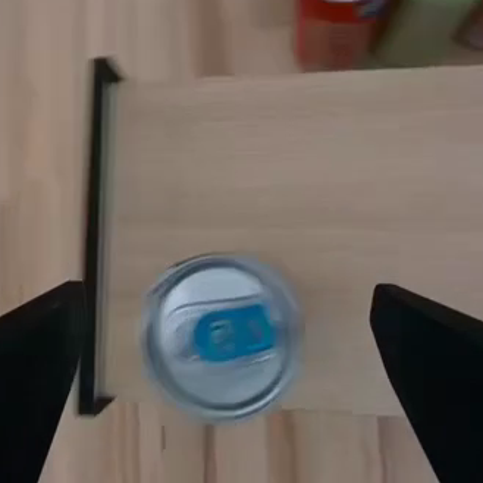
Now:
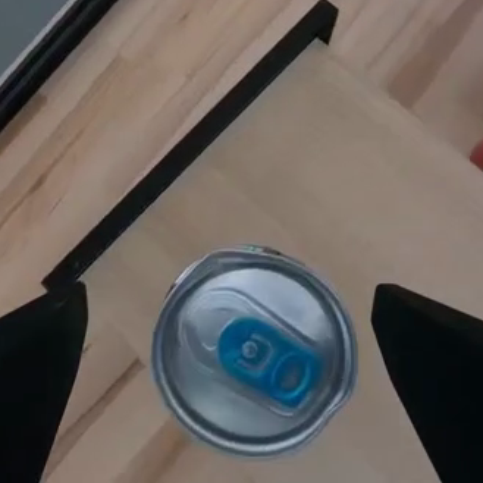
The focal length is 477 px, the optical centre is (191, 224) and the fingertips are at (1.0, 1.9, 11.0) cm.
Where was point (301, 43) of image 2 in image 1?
[98, 96]
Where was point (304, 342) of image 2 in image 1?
[250, 299]
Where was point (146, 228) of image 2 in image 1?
[113, 312]
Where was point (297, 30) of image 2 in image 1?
[96, 88]
